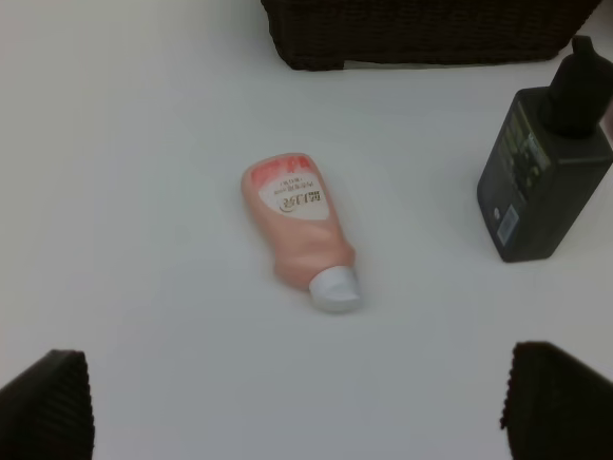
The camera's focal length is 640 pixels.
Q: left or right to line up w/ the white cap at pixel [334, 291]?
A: Right
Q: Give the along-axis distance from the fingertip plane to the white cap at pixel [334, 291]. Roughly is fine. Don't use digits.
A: Twenty-three centimetres
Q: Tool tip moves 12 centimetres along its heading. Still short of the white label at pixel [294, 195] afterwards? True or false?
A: True
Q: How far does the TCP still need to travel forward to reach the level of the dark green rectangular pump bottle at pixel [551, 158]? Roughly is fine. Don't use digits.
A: Twenty-three centimetres
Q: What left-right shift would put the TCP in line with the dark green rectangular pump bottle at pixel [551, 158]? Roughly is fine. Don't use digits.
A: Right: fourteen centimetres
